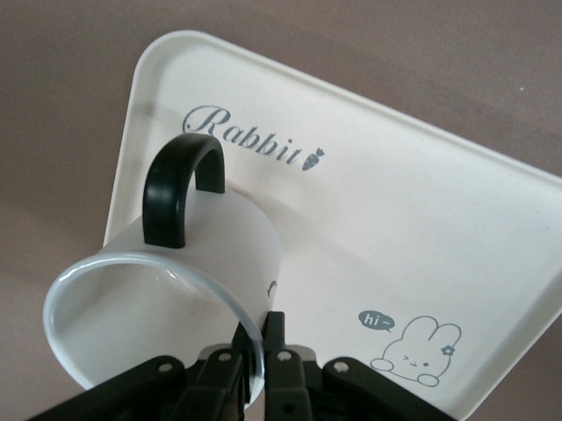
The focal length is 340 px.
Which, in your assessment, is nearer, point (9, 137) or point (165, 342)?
point (165, 342)

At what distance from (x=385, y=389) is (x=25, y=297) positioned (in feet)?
0.955

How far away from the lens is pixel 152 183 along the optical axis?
0.120 m

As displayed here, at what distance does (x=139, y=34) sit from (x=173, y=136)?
5.9 cm

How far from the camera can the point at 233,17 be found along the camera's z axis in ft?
0.609

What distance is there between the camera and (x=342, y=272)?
238 millimetres

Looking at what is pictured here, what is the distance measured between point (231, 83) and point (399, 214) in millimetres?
131

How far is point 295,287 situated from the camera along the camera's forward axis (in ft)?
0.804

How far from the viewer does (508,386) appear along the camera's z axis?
267 mm

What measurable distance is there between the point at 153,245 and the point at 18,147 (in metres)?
0.168

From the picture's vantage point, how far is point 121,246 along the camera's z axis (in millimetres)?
130

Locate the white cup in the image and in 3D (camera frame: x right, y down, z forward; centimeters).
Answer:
(176,289), at (-6.8, 4.8, 21.5)

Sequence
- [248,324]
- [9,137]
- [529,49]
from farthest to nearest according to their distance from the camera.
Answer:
[9,137] > [529,49] > [248,324]

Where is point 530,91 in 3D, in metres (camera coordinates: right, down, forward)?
(0.138, -0.069, 0.189)

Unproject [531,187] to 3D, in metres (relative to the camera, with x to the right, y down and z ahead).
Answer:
(0.152, -0.016, 0.206)

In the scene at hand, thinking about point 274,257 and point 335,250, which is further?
point 335,250

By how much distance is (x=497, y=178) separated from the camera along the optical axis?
8.10 inches

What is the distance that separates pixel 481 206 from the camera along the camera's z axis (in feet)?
0.698
